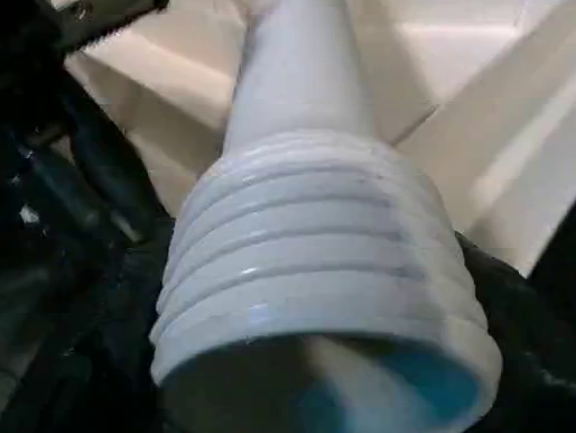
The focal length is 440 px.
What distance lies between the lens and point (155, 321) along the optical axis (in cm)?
6.9

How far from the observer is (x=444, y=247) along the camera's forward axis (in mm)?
70

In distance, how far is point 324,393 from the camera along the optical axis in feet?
0.278

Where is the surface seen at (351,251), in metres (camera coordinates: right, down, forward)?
(0.008, 0.005, 0.061)

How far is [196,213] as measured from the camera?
75 millimetres

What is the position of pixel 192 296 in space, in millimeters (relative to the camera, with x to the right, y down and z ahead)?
(-14, 12, 63)

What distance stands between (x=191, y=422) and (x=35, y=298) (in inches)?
4.55

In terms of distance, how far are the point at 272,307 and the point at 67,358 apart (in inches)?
1.23

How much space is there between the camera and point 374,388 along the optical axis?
0.266ft

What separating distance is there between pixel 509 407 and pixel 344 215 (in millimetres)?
37

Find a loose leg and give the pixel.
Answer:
(300, 100)

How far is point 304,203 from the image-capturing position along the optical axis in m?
0.066

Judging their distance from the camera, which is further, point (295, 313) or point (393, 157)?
point (393, 157)

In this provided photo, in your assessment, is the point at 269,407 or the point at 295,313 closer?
the point at 295,313

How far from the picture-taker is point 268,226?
0.208ft

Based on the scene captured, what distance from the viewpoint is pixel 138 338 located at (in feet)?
0.219

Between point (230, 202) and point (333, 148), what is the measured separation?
0.019m
